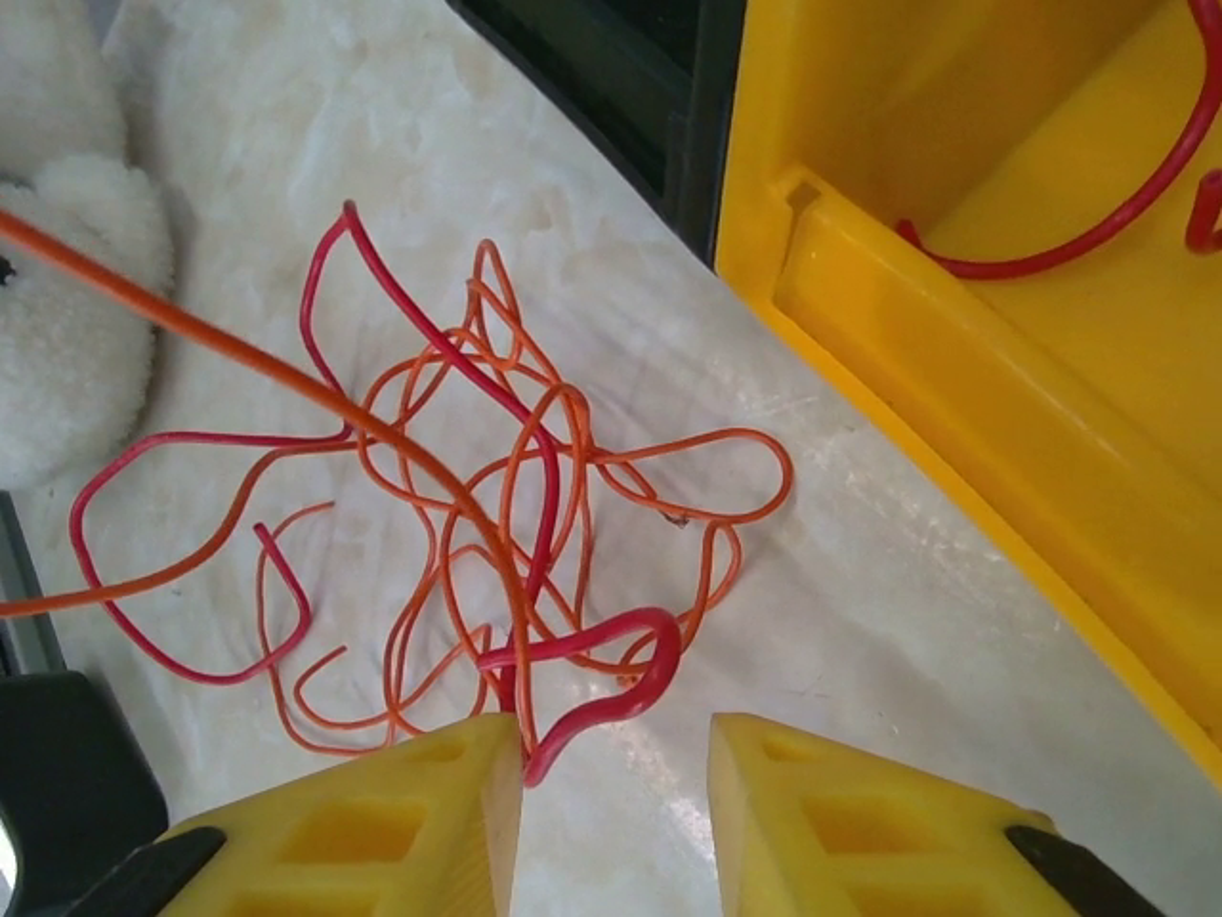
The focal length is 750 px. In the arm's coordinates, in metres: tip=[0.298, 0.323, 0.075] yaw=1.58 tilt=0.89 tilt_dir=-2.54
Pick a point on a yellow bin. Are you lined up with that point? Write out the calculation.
Yellow bin: at (1054, 396)
Spot straight below the gripper: (792, 718)
Offset right in the image ≈ 0.052 m
Offset up in the image ≈ 0.040 m
Image right, in the arm's axes = (cos(yaw), sin(yaw)) = (cos(1.58), sin(1.58)) = (-0.009, 1.000)
Image up, in the arm's axes = (-sin(yaw), cos(yaw)) = (-1.000, -0.009)
Move = offset right · image right + offset up · image up = 0.052 · (-0.009, 1.000) + 0.040 · (-1.000, -0.009) = (-0.040, 0.052) m
New position = tip + move = (0.298, 0.323) + (-0.040, 0.052) = (0.258, 0.375) m
Length of the move = √((-0.040)² + 0.052²) = 0.066 m
Lined up (within 0.02 m)? 0.066 ≥ 0.02, so no
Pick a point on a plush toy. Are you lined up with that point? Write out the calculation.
Plush toy: at (73, 348)
Spot straight below the gripper: (792, 718)
Offset right in the image ≈ -0.243 m
Offset up in the image ≈ 0.118 m
Image right, in the arm's axes = (cos(yaw), sin(yaw)) = (cos(1.58), sin(1.58)) = (-0.009, 1.000)
Image up, in the arm's axes = (-sin(yaw), cos(yaw)) = (-1.000, -0.009)
Move = offset right · image right + offset up · image up = -0.243 · (-0.009, 1.000) + 0.118 · (-1.000, -0.009) = (-0.116, -0.244) m
New position = tip + move = (0.298, 0.323) + (-0.116, -0.244) = (0.182, 0.079) m
Length of the move = √((-0.116)² + (-0.244)²) = 0.270 m
Lined up (within 0.02 m)? 0.270 ≥ 0.02, so no
